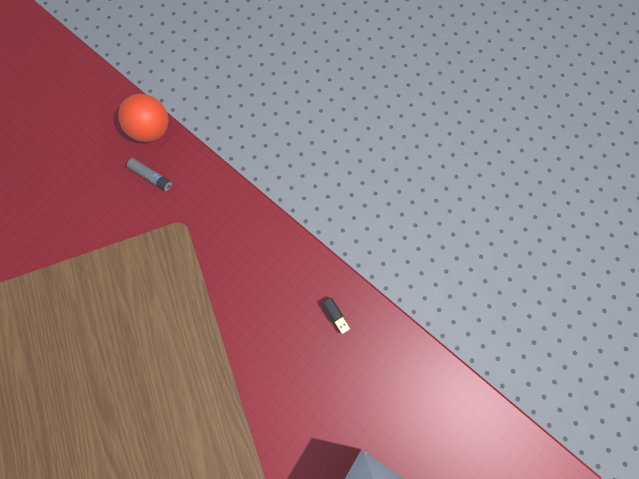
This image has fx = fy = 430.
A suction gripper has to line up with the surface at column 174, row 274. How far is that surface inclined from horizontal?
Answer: 0°
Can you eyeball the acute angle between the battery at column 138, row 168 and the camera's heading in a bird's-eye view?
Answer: 58°
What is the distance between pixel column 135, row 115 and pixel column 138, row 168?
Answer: 0.049 metres
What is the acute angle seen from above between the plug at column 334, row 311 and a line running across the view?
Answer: 58°
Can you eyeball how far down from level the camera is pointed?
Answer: 77°
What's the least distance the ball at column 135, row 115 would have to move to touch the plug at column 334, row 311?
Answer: 0.215 metres
